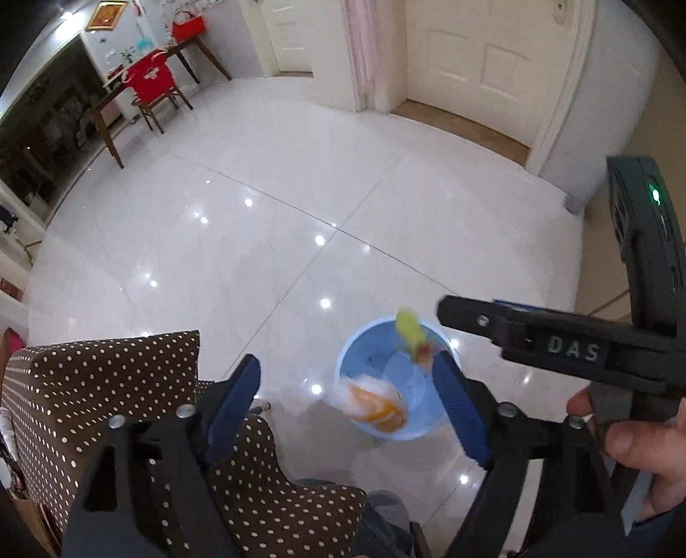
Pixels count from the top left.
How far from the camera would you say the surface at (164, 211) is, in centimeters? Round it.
Approximately 113 centimeters.

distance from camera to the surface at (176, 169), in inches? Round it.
About 51 inches from the camera.

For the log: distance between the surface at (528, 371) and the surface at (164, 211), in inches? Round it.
Just about 69 inches.

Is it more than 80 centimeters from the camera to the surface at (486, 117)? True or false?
true

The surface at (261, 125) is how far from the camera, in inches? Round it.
Looks like 52 inches.

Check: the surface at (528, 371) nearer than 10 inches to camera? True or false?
false

